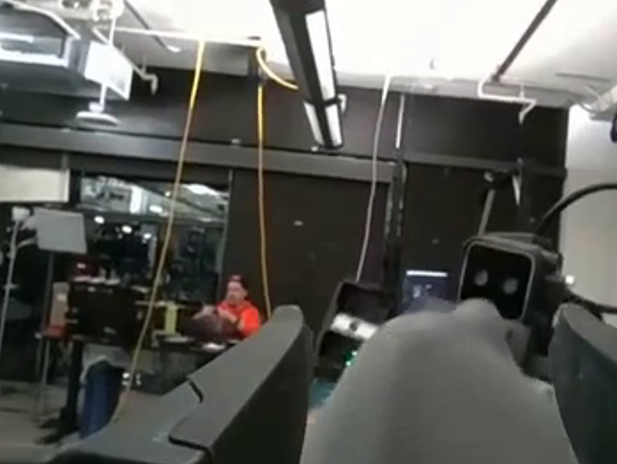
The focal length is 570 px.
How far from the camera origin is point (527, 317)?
31.8 centimetres

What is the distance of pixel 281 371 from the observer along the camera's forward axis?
82 millimetres

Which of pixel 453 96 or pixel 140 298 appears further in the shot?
pixel 453 96

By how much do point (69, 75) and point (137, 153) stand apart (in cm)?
83.7

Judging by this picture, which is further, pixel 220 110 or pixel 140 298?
pixel 220 110

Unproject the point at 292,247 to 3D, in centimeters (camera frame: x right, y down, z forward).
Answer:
(-11.3, 12.1, 463.3)

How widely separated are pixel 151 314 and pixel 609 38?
11.209 feet

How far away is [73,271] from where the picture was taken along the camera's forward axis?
4.738m

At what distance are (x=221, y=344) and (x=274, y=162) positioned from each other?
1.590 meters

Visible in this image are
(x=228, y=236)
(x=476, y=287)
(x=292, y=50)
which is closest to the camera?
(x=476, y=287)

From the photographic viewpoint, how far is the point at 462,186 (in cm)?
470.7

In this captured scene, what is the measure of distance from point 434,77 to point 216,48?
167.2 centimetres

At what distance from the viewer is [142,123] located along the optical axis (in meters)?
4.834

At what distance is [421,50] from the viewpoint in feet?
13.189

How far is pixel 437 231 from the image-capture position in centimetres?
469.8

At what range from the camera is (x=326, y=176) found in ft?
15.408

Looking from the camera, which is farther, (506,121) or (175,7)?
(506,121)

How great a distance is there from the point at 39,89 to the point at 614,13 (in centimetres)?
414.4

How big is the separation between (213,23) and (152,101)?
1184 millimetres

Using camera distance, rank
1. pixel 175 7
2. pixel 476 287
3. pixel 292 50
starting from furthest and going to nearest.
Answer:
1. pixel 175 7
2. pixel 292 50
3. pixel 476 287

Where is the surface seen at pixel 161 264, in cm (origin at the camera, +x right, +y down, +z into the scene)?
(-114.9, 26.2, 472.2)

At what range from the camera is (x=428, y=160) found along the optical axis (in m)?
4.766

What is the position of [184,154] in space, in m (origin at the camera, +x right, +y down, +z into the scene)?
(-0.985, -0.623, 4.799)
